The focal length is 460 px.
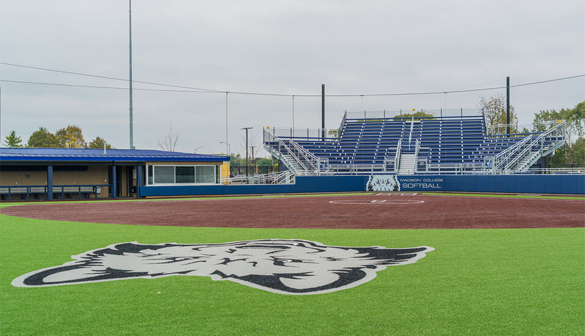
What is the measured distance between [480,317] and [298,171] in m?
39.4

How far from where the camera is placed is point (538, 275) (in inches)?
275

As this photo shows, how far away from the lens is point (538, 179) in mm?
35312

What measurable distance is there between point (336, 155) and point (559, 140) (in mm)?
21526

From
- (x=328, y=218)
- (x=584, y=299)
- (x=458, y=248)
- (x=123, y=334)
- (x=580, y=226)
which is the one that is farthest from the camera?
(x=328, y=218)

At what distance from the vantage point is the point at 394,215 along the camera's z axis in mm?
18156

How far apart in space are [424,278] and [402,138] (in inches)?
1839

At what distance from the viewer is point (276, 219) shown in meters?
17.4

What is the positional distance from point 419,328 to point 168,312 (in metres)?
2.78

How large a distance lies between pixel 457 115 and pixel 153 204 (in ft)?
133

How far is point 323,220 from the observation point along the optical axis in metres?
16.8

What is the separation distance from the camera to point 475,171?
40062 mm

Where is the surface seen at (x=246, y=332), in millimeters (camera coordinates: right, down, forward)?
(-466, 1658, 4652)

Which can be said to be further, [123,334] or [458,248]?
[458,248]

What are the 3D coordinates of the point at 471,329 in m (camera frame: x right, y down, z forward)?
(1.84, 1.66, 4.72)

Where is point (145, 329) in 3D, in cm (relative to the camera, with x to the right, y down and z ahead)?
(-150, 165, 471)

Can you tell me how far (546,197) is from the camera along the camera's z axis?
31719 mm

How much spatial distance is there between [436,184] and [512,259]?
3379 cm

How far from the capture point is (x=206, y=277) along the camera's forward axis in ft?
23.0

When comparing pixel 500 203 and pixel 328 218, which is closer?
pixel 328 218

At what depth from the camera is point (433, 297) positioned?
5.81m

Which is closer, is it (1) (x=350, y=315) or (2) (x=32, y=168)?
(1) (x=350, y=315)

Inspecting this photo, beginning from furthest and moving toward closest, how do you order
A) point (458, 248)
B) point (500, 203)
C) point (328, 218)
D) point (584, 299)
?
point (500, 203) > point (328, 218) > point (458, 248) > point (584, 299)
